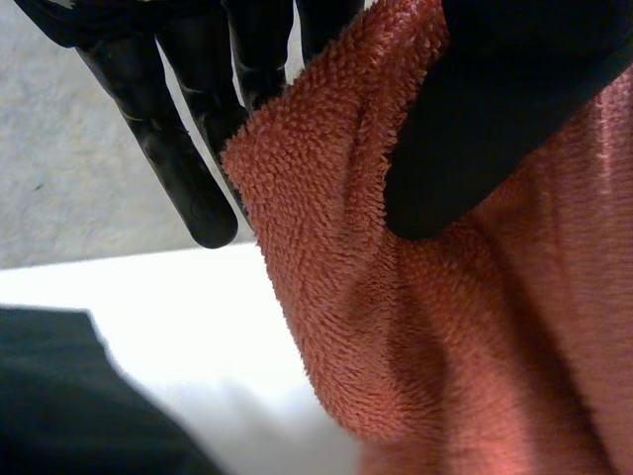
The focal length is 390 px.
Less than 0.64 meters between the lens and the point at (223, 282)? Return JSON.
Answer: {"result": true}
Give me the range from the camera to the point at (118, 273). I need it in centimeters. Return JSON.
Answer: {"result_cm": 46.1}
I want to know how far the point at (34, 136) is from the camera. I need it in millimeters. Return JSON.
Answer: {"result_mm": 469}
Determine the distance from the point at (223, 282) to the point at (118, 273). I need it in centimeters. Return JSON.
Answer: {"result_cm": 14.1}
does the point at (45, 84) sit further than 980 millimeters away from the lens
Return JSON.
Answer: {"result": false}
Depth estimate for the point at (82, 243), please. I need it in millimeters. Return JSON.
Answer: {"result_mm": 517}
